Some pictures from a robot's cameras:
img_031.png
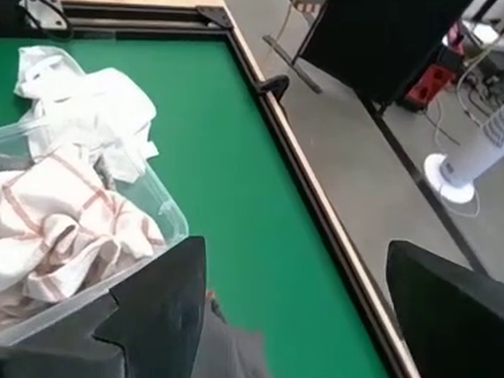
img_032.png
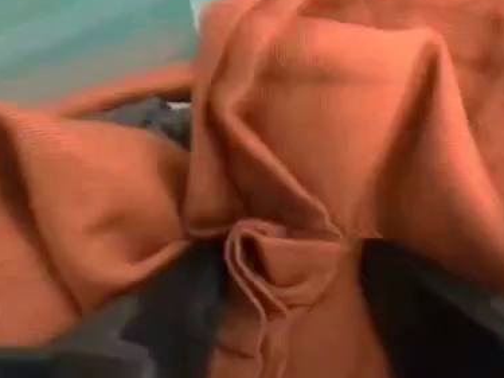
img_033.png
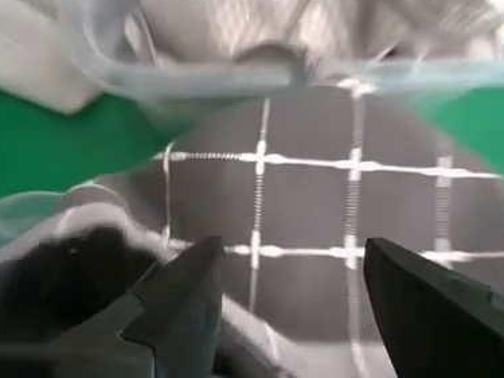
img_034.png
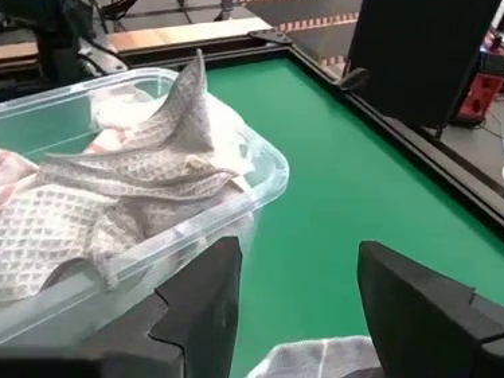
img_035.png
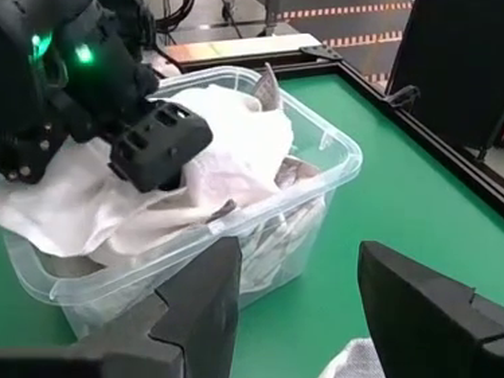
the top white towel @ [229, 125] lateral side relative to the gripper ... left
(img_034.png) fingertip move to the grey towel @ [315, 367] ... right 1.3 cm, down 8.5 cm and forward 5.1 cm
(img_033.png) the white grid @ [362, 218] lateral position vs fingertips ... right 3.0 cm
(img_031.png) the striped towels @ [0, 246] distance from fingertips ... 33.3 cm
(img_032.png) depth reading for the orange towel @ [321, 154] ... 9.6 cm
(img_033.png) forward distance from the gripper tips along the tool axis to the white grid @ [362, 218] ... 6.1 cm
